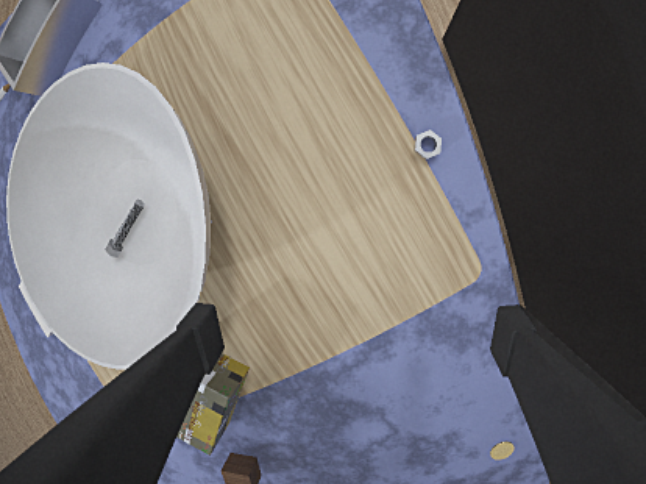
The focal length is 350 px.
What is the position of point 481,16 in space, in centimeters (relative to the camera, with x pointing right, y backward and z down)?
(32.2, -58.6, -47.7)

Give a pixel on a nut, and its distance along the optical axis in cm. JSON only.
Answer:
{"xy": [431, 136], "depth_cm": 20.5}

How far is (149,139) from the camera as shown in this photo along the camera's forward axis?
23.3cm

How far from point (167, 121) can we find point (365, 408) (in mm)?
247

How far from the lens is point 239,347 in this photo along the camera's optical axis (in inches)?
10.23

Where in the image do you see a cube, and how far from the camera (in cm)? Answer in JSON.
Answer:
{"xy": [241, 473], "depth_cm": 25.8}

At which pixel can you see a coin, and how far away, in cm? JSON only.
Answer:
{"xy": [501, 450], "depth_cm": 24.4}

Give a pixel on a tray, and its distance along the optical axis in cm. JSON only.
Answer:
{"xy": [52, 35], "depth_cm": 20.9}

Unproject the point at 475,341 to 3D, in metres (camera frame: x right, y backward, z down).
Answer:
(0.107, -0.233, 0.074)

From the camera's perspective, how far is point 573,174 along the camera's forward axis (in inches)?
19.12

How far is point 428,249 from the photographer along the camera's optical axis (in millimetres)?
226

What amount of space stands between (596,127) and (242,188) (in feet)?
1.552

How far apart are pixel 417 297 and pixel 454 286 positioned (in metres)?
0.027

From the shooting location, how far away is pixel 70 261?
247 mm

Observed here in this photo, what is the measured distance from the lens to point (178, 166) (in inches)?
9.14

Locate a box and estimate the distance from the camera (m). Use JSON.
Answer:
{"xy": [214, 405], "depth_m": 0.221}

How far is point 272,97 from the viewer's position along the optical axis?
0.737 feet

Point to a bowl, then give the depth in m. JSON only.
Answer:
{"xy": [85, 203], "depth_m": 0.253}

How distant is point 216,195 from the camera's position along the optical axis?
0.794 feet
